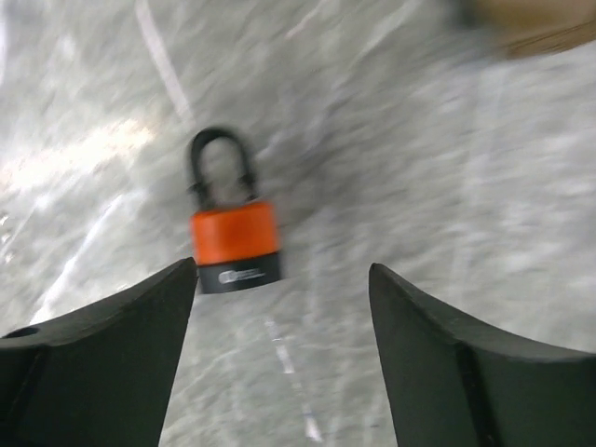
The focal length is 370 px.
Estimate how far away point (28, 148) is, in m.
0.174
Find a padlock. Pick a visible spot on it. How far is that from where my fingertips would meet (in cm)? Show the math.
Where the fingertips would meet: pixel (282, 269), depth ≈ 14.9 cm
Padlock: pixel (235, 237), depth ≈ 18.5 cm
Forward = object depth − fingertip depth = 18.5 − 14.9 = 3.6 cm
Right of the fingertips ≈ -2.5 cm
Down from the fingertips ≈ -1.2 cm
Total distance = √(forward² + right² + down²) = √(3.6² + (-2.5)² + (-1.2)²) = 4.5 cm
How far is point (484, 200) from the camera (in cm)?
24.2
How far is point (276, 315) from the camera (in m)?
0.226
